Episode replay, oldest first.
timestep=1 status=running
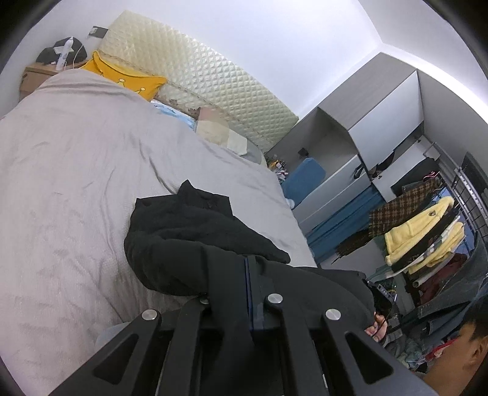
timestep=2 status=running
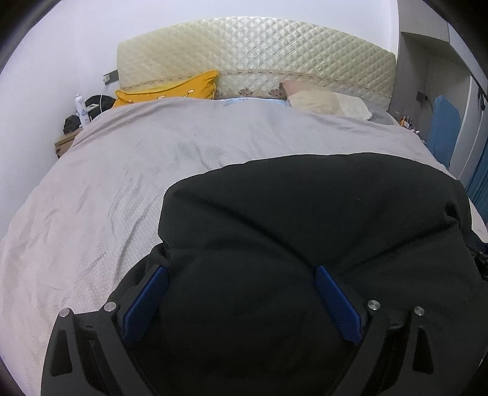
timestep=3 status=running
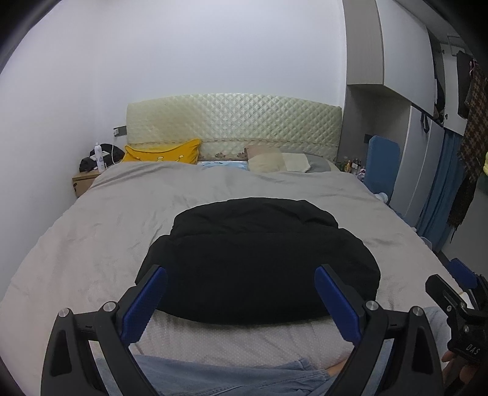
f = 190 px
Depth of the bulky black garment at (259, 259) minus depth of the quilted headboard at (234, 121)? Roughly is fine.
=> -95 cm
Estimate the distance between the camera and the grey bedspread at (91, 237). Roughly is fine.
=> 54 cm
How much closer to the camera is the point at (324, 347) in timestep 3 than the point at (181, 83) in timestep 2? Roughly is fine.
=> 48 cm
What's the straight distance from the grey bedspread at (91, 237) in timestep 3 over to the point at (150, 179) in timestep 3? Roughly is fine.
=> 50 cm
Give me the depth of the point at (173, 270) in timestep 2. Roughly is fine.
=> 11 cm
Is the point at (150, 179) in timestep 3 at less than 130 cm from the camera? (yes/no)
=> yes
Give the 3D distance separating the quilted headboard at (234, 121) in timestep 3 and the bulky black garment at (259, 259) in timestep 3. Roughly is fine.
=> 122 cm
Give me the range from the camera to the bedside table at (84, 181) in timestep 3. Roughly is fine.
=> 108 cm
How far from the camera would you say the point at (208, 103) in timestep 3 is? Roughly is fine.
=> 121 cm
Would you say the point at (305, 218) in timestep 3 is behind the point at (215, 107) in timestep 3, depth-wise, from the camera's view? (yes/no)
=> no
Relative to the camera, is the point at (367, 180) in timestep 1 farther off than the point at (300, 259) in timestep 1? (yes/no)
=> yes
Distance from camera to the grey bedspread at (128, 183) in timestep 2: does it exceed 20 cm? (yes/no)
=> yes
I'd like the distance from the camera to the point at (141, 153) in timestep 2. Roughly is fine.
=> 42 cm
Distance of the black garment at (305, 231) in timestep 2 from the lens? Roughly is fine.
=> 11 cm
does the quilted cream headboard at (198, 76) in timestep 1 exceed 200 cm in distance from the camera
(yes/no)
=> no
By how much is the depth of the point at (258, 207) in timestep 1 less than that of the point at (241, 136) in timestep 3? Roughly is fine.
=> 33 cm
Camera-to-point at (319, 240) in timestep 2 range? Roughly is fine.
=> 11 cm
